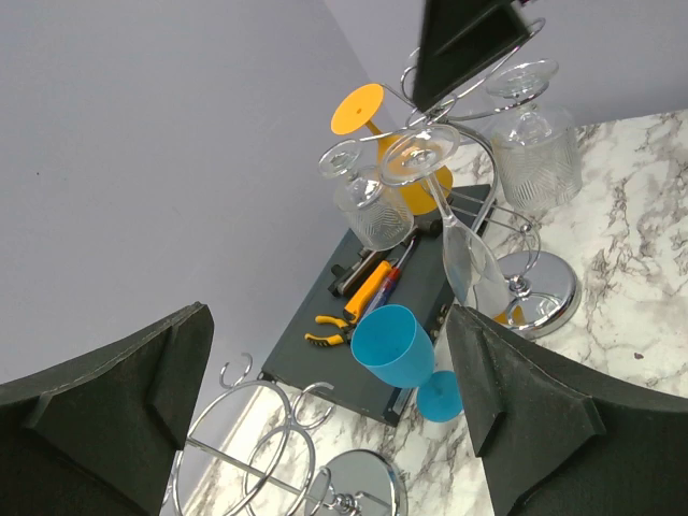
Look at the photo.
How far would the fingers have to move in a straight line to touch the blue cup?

396 mm.

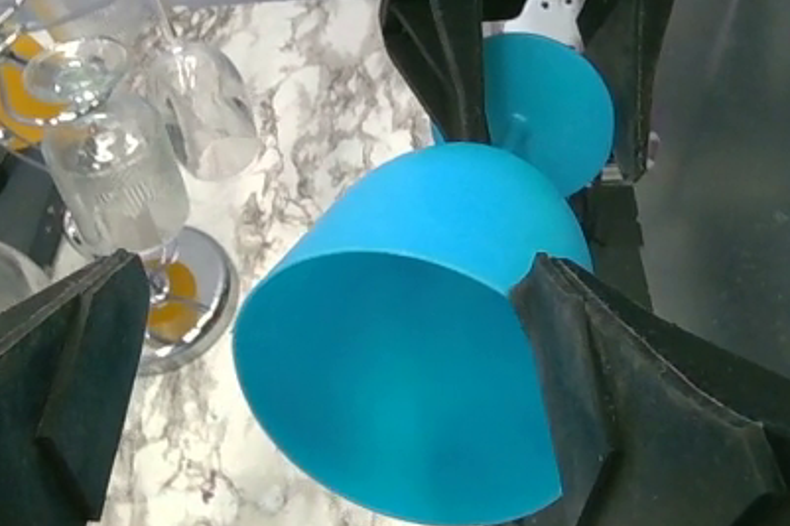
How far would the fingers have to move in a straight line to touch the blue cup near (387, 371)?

76 mm.

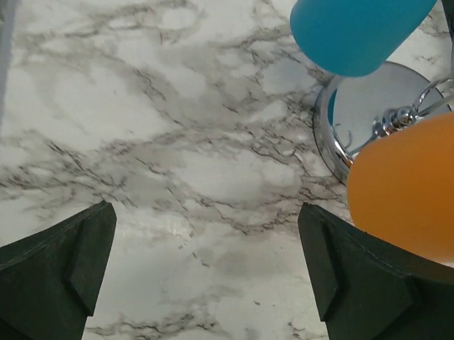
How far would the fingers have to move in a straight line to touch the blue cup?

142 mm.

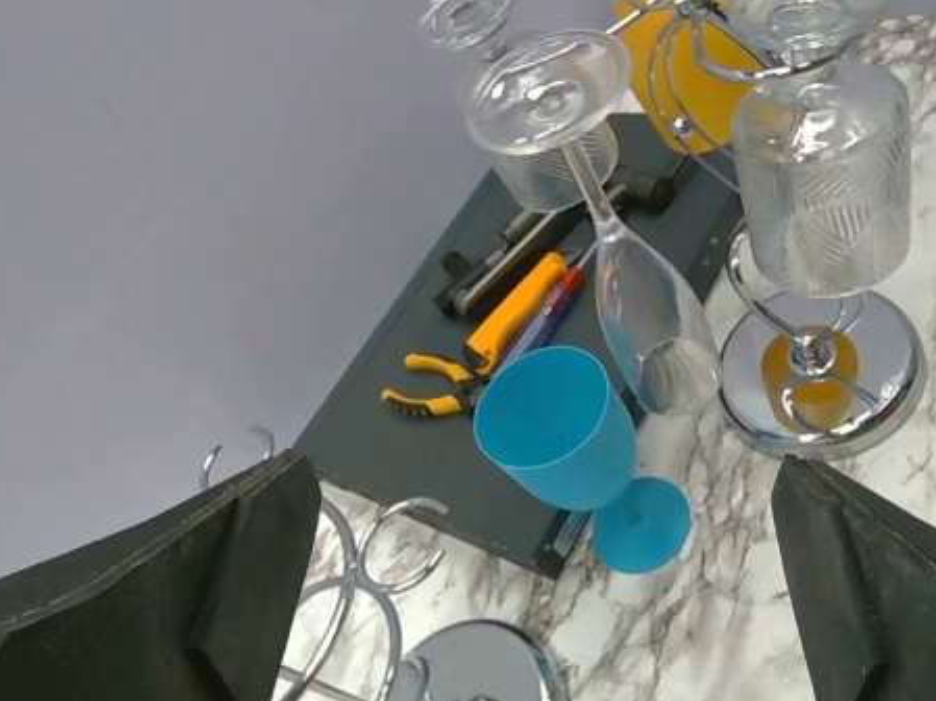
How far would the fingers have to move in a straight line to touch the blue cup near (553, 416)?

366 mm.

